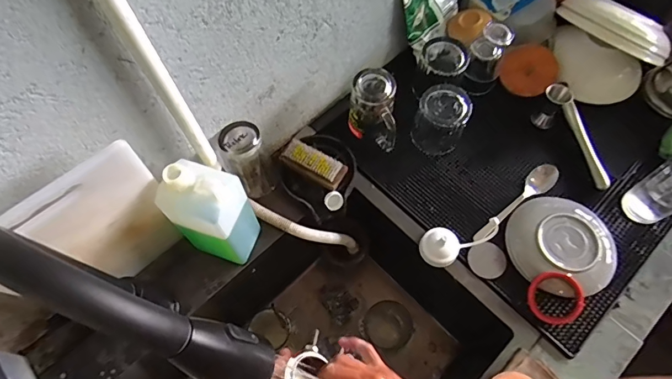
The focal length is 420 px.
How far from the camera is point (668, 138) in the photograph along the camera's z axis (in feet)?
2.405

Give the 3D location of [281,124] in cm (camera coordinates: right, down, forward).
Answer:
(-9.3, -11.0, 70.8)

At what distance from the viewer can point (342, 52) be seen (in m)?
0.705

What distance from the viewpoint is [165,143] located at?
54.1 centimetres

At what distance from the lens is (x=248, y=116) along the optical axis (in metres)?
0.625

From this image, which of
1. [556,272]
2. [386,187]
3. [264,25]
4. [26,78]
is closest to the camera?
[26,78]

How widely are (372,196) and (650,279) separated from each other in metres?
0.447

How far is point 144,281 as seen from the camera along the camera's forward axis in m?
0.649

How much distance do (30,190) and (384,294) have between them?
2.043 feet

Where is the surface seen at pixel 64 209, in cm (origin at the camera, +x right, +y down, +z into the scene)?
(-27.2, 2.0, 42.0)

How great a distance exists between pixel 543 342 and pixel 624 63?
1.676 feet

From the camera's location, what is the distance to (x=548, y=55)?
0.772 metres

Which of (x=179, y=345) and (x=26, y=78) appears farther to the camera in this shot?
(x=26, y=78)

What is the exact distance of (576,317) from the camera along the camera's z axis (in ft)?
1.997

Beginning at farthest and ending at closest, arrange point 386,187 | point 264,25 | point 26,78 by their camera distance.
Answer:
point 386,187
point 264,25
point 26,78

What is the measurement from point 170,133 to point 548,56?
26.40 inches

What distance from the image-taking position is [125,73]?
1.405ft

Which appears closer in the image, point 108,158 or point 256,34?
point 108,158

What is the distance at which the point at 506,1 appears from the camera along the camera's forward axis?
2.696ft

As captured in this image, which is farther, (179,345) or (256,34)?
(256,34)

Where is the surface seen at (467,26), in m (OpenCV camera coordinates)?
(0.248, -0.307, 0.791)

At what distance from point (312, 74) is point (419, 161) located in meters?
0.236

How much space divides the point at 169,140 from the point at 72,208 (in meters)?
0.151
